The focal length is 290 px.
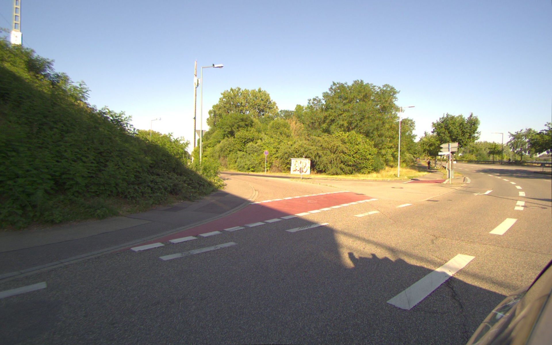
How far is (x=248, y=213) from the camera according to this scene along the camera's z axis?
29.3 ft

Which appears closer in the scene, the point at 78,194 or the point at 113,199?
the point at 78,194

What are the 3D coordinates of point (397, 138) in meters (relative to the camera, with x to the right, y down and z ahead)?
(19.09, -4.47, 43.38)

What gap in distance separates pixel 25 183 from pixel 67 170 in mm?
1170

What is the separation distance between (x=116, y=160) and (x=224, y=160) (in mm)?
37276

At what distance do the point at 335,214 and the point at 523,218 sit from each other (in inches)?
216

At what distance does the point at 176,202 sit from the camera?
33.7 feet

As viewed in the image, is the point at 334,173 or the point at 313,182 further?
the point at 334,173

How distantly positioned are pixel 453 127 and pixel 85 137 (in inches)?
1559

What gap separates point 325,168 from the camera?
38.1 metres

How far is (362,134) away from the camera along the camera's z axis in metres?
39.1

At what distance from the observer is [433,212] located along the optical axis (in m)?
9.33

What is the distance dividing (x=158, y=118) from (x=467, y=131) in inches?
1945

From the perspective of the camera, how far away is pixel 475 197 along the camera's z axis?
13660 mm

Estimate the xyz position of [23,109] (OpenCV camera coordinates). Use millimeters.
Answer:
(-7202, -1666, 8249)

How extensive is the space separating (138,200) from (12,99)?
5073 millimetres

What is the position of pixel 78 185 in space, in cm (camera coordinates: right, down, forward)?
(-510, 41, 752)

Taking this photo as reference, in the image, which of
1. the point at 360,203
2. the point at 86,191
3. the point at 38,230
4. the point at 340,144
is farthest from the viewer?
the point at 340,144

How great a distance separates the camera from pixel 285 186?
17756 millimetres

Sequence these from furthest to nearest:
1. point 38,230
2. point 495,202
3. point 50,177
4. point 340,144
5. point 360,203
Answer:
point 340,144, point 495,202, point 360,203, point 50,177, point 38,230

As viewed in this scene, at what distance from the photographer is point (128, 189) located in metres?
8.84

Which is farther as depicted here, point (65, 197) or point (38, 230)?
point (65, 197)

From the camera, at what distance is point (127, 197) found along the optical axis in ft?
29.2
